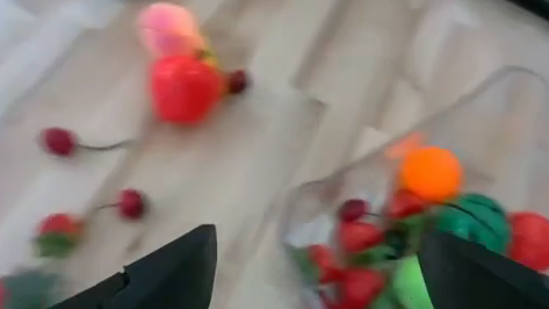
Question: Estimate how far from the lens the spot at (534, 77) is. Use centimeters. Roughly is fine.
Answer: 45 centimeters.

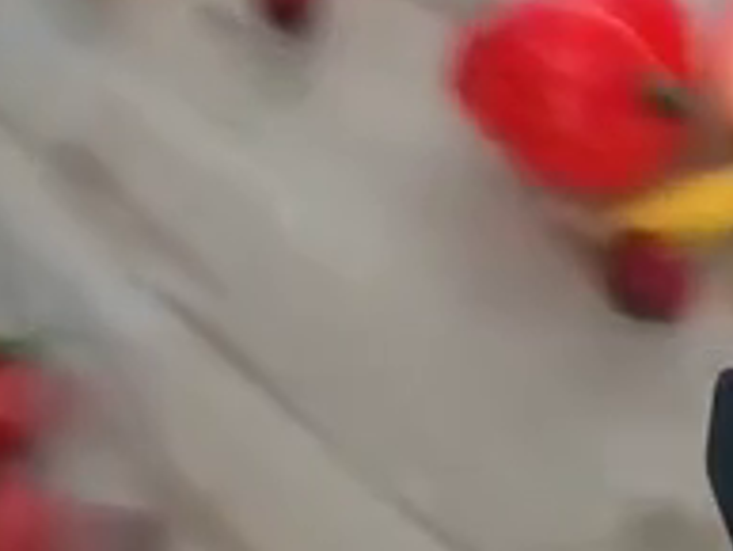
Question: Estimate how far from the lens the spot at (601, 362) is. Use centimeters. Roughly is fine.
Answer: 33 centimeters.

